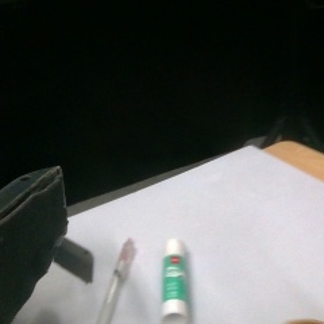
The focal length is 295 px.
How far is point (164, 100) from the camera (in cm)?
116.1
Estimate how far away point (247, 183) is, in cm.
47.4
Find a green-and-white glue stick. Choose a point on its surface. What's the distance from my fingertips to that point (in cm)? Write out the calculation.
Where the fingertips would meet: at (201, 179), depth ≈ 11.2 cm
Green-and-white glue stick: at (176, 277), depth ≈ 30.6 cm
Ahead = object depth − fingertip depth = 30.6 − 11.2 = 19.4 cm
Right of the fingertips ≈ -1.0 cm
Down from the fingertips ≈ 11.4 cm
Distance = √(ahead² + right² + down²) = √(19.4² + (-1.0)² + 11.4²) = 22.5 cm
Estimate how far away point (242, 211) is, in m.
0.416
